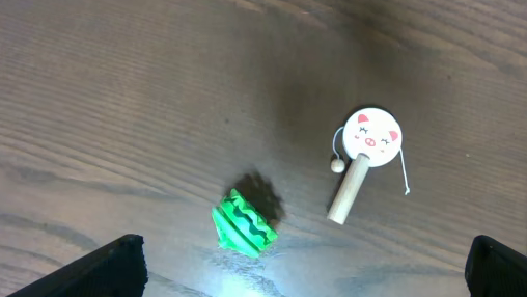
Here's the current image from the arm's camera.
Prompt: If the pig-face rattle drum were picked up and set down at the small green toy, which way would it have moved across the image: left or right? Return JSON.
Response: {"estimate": "left"}

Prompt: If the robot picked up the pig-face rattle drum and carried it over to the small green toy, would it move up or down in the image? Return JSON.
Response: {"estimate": "down"}

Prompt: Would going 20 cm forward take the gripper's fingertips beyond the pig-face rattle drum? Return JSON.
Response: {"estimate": true}

